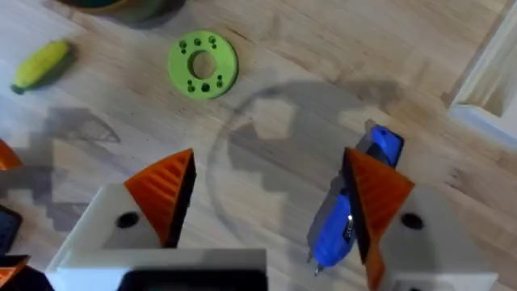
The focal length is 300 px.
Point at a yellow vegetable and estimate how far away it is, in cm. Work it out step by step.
Location: (44, 61)
Opposite edges: (12, 88), (65, 41)
Size in pixels = √((65 − 12)² + (88 − 41)²) = 71 px
Real size ≈ 9.1 cm
Distance from the camera = focal length × real size ÷ size in pixels = 300 × 9.1 ÷ 71 = 38.5 cm
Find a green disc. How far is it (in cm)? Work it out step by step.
Location: (198, 41)
Opposite edges: (168, 65), (237, 65)
Size in pixels = 237 − 168 = 69 px
Real size ≈ 8.9 cm
Distance from the camera = focal length × real size ÷ size in pixels = 300 × 8.9 ÷ 69 = 38.7 cm
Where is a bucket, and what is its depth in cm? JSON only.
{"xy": [130, 11], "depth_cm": 32.8}
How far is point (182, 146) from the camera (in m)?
0.42
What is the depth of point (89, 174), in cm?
42.4
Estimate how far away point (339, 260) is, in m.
0.40
